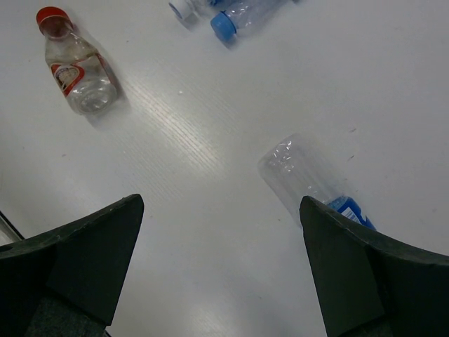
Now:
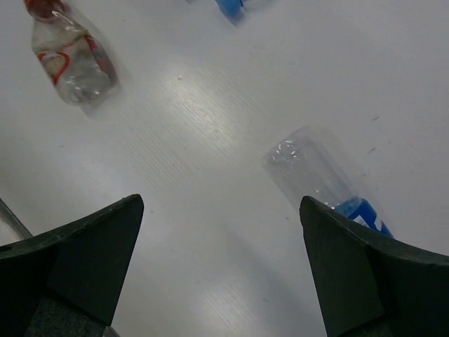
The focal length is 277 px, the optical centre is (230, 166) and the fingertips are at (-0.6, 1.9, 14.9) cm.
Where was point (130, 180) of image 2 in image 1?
[130, 186]
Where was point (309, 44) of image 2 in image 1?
[293, 67]
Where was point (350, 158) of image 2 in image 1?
[336, 162]
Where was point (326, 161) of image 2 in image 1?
[316, 165]
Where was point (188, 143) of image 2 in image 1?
[186, 152]
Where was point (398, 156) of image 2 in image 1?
[375, 162]
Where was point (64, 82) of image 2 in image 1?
[75, 92]
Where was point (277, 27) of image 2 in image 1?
[265, 51]
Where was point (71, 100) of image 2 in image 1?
[80, 110]
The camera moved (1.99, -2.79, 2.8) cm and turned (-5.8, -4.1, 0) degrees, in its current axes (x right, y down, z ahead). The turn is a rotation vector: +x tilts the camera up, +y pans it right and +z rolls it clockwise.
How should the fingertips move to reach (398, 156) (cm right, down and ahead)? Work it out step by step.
In image 1: (375, 162)
Lens distortion: small
Corrected for the turn = (375, 162) rotated by (5.8, 4.1, 0) degrees = (402, 133)
Parallax in y = 133 - 156 = -23 px
Pixels from centre = 133 - 166 = -33 px
Depth = (focal length · move down - pixels from centre · move ahead) / parallax = (277 · (-2.79) - (-33) · 2.8) / (-23) = (-772.83 - (-92.4)) / (-23) = -680.43 / (-23) = 29.6 cm
Right of the camera ≈ 18.2 cm
Down from the camera ≈ -1.0 cm
Offset = (right, down, depth) - fingertips = (18.2, -1.0, 29.6) - (-0.6, 1.9, 14.9) = (18.8, -2.9, 14.7) cm
If I closed now, would that point be between the fingertips? no
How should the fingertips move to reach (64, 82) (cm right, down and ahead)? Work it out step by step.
In image 1: (75, 92)
Lens distortion: small
Corrected for the turn = (75, 92) rotated by (5.8, 4.1, 0) degrees = (96, 64)
Parallax in x = 96 - 64 = 32 px
Pixels from centre = 96 - 230 = -134 px
Depth = (focal length · move right - pixels from centre · move ahead) / parallax = (277 · 1.99 - (-134) · 2.8) / 32 = (551.23 - (-375.2)) / 32 = 926.43 / 32 = 29.0 cm
Right of the camera ≈ -17.8 cm
Down from the camera ≈ -8.9 cm
Offset = (right, down, depth) - fingertips = (-17.8, -8.9, 29.0) - (-0.6, 1.9, 14.9) = (-17.2, -10.8, 14.1) cm
If I closed now, would that point be between the fingertips? no
